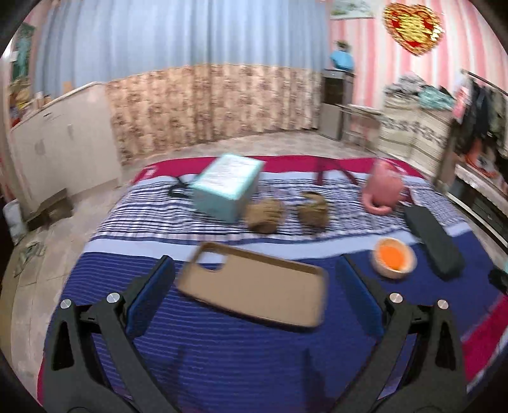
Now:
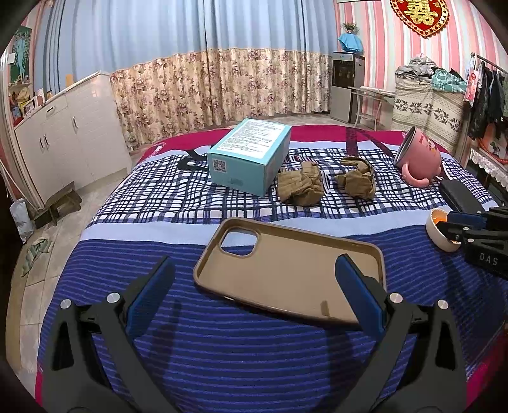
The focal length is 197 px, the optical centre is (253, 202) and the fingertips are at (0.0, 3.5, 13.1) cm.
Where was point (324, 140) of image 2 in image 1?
[295, 171]
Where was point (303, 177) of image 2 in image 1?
[264, 211]
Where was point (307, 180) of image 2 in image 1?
[266, 214]
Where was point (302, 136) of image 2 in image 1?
[276, 167]
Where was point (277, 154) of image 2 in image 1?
[246, 190]
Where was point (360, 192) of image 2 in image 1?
[313, 222]
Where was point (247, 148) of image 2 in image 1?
[222, 184]
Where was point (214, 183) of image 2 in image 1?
[195, 210]
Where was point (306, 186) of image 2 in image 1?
[265, 218]
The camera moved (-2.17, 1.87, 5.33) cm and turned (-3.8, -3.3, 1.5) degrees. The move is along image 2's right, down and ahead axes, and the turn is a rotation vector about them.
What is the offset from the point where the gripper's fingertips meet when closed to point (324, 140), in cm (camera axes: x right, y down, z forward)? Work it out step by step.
Match in image 1: (295, 171)
Lens distortion: too large to triangulate
Depth: about 31.3 cm
Right of the camera: about 12.3 cm
Down from the camera: about -10.6 cm
Offset = (right, down, depth) - fingertips = (12.3, -10.6, 31.3) - (0.0, 3.5, 13.1) = (12.3, -14.1, 18.2) cm
Is that point where the fingertips would close? no
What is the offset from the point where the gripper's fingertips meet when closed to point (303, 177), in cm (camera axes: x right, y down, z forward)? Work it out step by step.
Match in image 1: (264, 211)
Lens distortion: small
With the camera's turn undone = (264, 211) rotated by (3.8, 3.3, -1.5) degrees = (275, 197)
Disparity in x = 275 - 303 = -28 px
Pixels from centre = 275 - 253 = 22 px
Depth = (focal length * move right - pixels from centre * move ahead) / disparity = (197 * (-2.17) - 22 * 5.33) / (-28) = (-427.49 - 117.26) / (-28) = -544.75 / (-28) = 19.5 cm
Right of the camera = (x - centre x) * depth / focal length = (303 - 253) * 19.5 / 197 = 4.9 cm
Down from the camera = (y - centre y) * depth / focal length = (177 - 202) * 19.5 / 197 = -2.5 cm
Offset = (right, down, depth) - fingertips = (4.9, -2.5, 19.5) - (0.0, 3.5, 13.1) = (4.9, -6.0, 6.4) cm
Is that point where the fingertips would close? no
